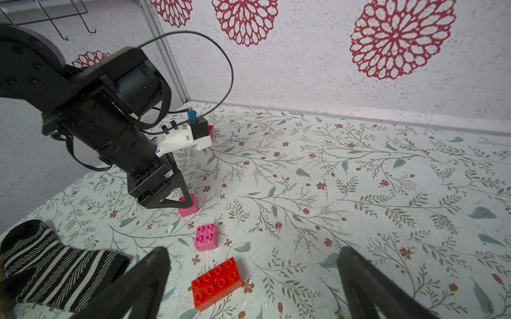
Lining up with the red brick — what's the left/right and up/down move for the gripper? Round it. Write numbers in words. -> left: five centimetres and down: sixteen centimetres
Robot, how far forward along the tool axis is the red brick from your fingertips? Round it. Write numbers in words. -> eight centimetres
